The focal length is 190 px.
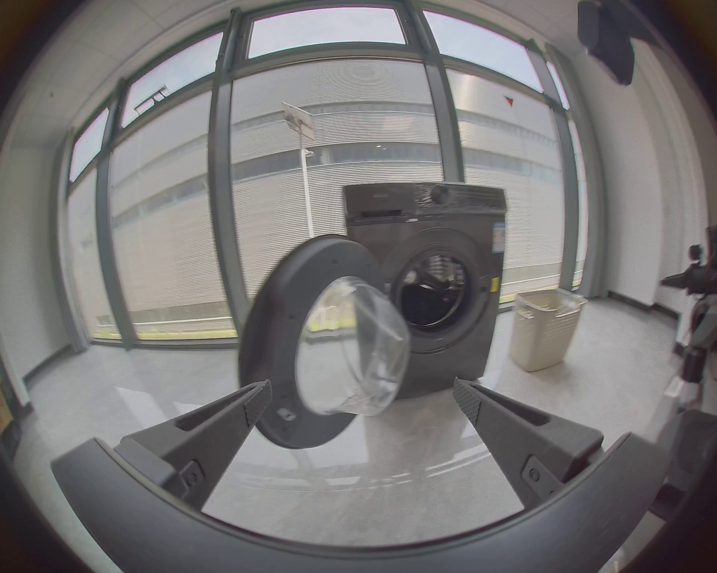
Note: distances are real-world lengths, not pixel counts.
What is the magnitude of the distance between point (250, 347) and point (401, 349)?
1.027ft

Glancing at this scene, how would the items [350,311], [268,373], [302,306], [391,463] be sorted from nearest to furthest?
[268,373] < [302,306] < [350,311] < [391,463]

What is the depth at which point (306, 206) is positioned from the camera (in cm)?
112.1

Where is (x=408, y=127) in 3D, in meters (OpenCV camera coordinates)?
(0.334, -1.039, 1.021)

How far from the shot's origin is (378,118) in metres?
0.994

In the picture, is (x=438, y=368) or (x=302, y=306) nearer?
(x=302, y=306)

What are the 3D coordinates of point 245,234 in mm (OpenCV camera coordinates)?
(-731, -337, 1139)

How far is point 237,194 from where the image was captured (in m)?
1.067

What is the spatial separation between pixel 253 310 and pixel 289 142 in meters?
1.246

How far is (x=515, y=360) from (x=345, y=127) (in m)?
1.672

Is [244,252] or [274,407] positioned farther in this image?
[244,252]

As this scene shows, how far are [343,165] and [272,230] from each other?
59.8 centimetres

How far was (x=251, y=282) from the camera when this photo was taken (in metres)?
1.218

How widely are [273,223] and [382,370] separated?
111.3cm

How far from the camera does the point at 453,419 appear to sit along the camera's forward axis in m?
0.609

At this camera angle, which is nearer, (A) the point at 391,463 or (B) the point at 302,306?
(B) the point at 302,306

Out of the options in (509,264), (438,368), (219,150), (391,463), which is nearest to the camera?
(391,463)

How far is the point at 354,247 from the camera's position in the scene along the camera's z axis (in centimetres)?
39.7

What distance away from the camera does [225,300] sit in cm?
121.9

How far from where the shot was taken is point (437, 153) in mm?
1082

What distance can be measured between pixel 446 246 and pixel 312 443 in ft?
2.062

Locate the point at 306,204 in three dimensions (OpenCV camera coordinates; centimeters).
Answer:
(-31.6, -50.4, 112.2)

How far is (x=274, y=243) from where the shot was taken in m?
1.169
